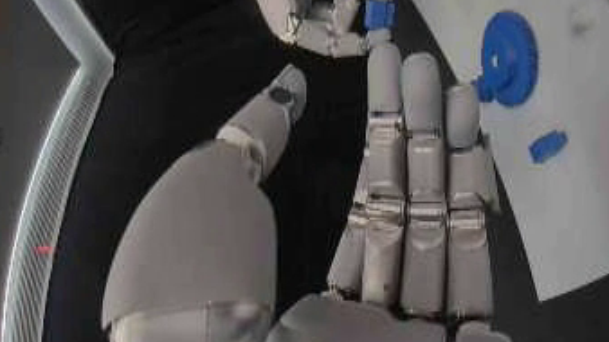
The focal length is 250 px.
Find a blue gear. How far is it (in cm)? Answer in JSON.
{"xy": [510, 62], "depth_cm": 14.6}
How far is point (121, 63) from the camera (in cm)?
176.3
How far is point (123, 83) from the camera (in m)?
1.577
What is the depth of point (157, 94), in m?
1.332
